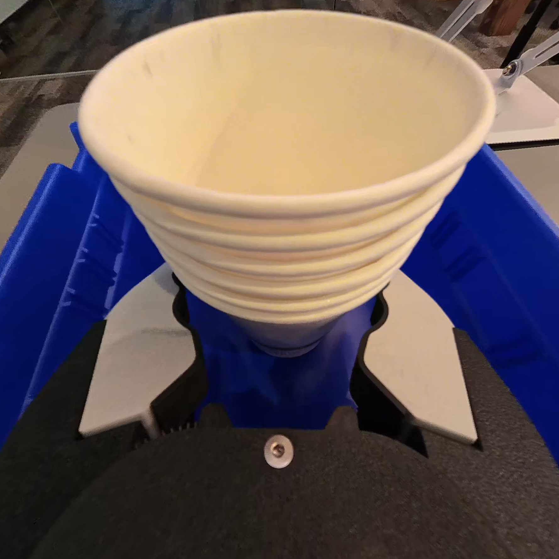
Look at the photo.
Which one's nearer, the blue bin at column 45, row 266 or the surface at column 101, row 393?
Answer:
The surface at column 101, row 393.
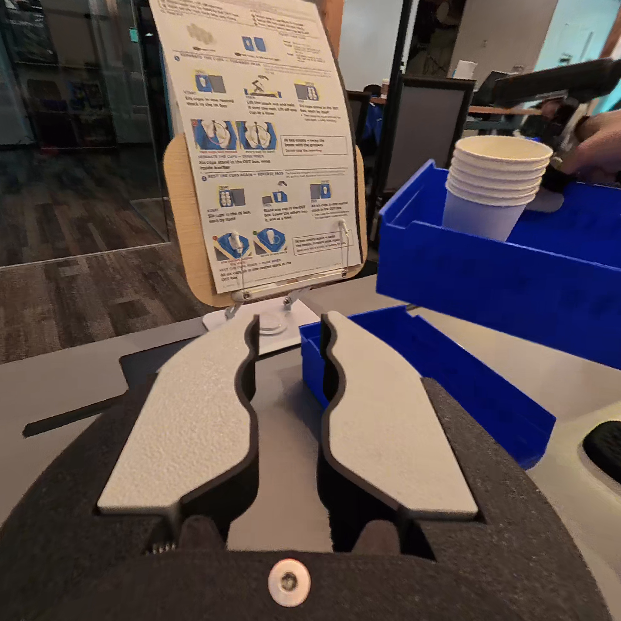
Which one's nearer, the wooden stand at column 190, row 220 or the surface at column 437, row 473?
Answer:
The surface at column 437, row 473.
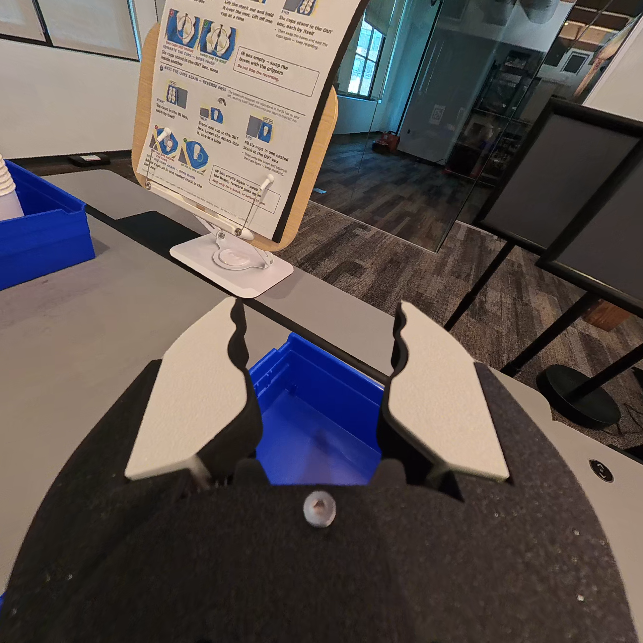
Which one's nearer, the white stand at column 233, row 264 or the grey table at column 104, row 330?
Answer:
The grey table.
